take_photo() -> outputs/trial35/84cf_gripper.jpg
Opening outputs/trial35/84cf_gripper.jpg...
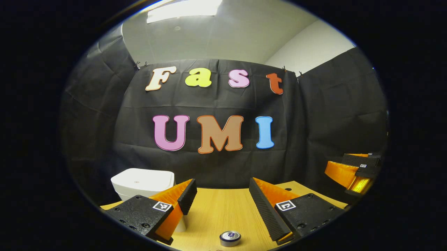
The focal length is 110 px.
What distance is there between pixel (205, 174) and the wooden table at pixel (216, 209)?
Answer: 354 mm.
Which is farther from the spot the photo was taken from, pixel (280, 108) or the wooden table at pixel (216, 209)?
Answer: Pixel (280, 108).
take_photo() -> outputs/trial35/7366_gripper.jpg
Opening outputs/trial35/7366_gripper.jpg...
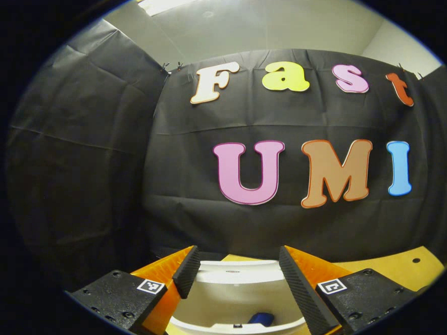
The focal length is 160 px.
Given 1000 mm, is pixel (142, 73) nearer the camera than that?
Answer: Yes.
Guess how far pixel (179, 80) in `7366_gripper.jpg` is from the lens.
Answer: 836 mm.
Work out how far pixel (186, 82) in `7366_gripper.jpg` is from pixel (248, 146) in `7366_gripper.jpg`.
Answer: 613 mm.
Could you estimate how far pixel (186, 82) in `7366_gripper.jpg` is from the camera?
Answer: 817 mm.
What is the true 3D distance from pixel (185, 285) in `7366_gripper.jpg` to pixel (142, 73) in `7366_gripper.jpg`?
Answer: 952 mm.
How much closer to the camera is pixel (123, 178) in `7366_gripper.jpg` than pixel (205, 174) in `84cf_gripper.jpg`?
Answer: 112 mm.
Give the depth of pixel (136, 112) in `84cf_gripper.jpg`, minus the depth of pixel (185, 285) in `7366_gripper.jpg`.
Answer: 630 mm.
